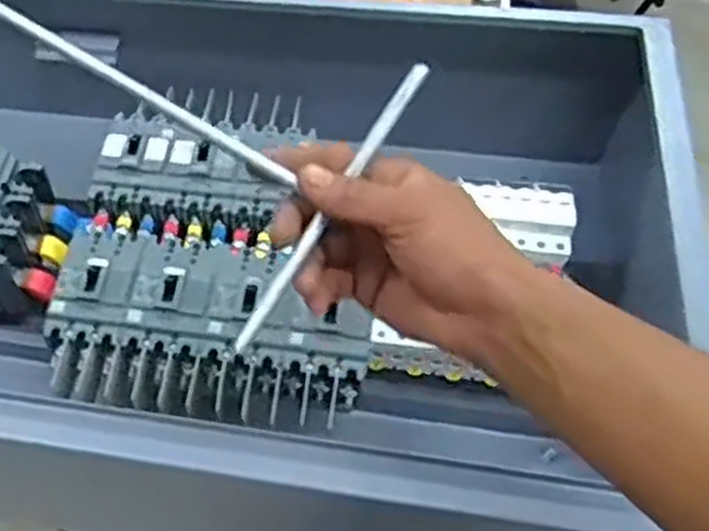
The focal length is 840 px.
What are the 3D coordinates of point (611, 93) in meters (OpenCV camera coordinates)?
(0.271, -0.188, 0.989)

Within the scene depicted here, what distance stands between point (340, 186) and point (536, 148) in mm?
680

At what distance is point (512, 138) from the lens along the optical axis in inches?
41.78

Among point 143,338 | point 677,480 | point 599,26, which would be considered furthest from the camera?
point 599,26

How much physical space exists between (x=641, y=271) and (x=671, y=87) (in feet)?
0.963

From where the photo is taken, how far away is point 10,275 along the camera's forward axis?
827 mm

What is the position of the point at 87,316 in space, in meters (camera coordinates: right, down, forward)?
(-0.249, 0.048, 0.756)

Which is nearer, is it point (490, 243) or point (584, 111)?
point (490, 243)

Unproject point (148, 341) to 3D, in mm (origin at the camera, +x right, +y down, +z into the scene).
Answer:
(-189, 70, 753)

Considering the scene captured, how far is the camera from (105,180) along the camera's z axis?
854mm

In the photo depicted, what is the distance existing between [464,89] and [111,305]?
51.3 centimetres

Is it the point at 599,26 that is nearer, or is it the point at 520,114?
the point at 599,26

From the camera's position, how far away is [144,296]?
76.1cm

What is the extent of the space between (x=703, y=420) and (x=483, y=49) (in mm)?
671

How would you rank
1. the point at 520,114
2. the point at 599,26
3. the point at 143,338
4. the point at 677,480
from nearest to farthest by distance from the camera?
the point at 677,480 → the point at 143,338 → the point at 599,26 → the point at 520,114

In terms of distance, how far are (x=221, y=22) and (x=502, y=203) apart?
0.411 metres

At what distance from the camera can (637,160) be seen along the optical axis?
102.0cm

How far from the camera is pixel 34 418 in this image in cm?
62.3

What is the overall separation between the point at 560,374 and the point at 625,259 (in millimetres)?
680

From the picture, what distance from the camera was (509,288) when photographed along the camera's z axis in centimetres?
42.5

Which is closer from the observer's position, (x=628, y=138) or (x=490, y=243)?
(x=490, y=243)

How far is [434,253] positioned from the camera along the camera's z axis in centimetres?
42.3

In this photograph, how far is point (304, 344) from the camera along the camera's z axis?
0.754 metres
